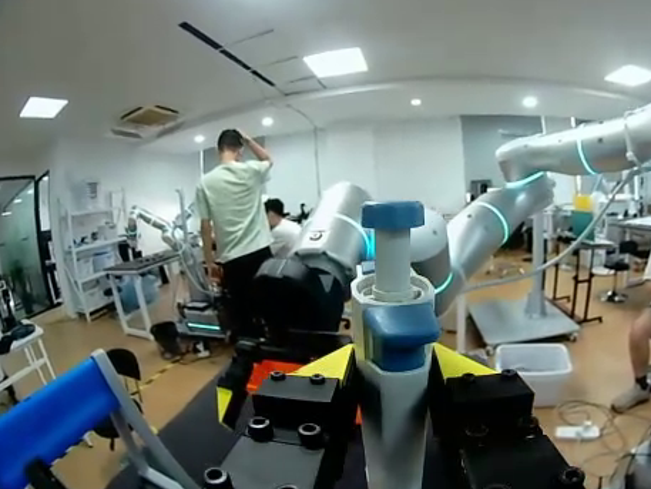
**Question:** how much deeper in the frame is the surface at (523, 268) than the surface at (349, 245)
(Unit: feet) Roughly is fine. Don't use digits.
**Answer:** Ten feet

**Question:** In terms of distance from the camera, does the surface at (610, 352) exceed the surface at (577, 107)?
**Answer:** No

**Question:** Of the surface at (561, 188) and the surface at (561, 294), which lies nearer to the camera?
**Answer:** The surface at (561, 294)

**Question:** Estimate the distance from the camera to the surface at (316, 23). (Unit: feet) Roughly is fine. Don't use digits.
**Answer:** Seven feet

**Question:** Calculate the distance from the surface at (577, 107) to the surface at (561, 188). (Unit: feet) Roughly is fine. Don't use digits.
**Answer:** Five feet

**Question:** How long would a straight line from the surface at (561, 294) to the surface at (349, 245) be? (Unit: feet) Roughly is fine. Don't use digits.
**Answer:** Eleven feet

